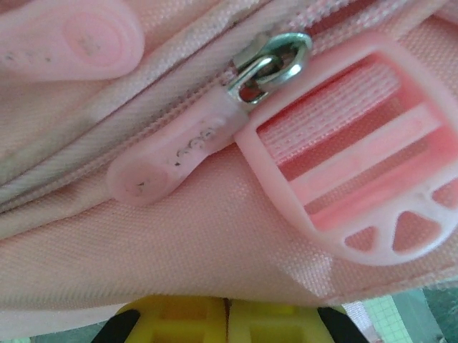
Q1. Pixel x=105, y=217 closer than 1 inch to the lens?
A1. Nope.

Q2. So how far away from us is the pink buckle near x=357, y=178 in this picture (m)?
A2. ~0.066 meters.

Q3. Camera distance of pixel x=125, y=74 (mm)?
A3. ~74 millimeters.

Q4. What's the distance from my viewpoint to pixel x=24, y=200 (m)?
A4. ~0.081 meters.

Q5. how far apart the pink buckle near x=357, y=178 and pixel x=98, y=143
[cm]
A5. ~6.8 centimeters.

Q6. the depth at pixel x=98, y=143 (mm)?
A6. ~78 millimeters.

